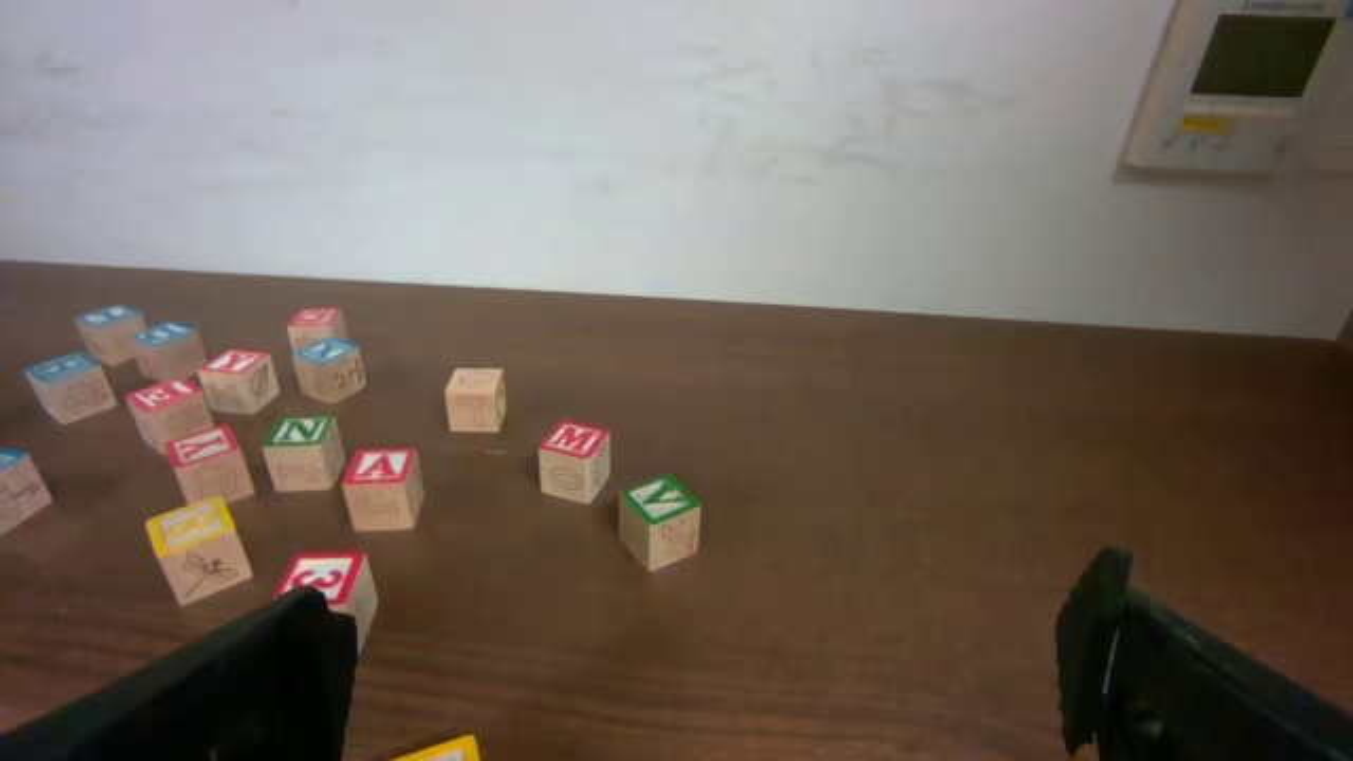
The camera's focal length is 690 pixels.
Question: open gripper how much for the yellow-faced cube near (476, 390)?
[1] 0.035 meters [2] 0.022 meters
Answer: 1

